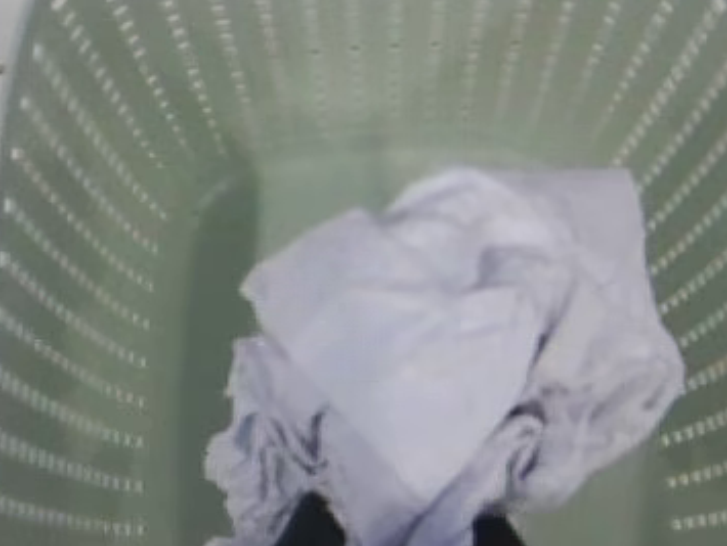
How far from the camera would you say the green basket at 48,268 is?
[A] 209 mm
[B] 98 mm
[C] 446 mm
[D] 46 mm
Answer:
A
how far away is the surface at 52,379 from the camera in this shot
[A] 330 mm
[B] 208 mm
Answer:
B
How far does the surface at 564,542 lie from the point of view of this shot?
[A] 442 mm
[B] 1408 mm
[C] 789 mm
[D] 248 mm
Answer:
D
